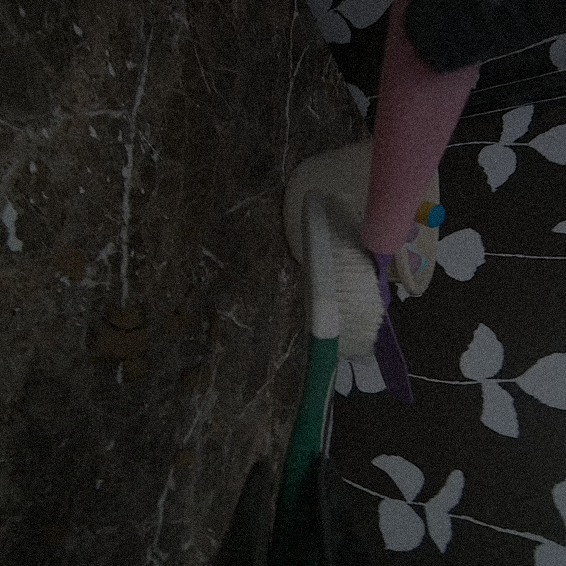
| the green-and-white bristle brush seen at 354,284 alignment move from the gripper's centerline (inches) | right: 0.9 and up: 1.2 |
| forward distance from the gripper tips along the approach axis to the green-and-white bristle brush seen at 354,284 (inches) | 2.0 |
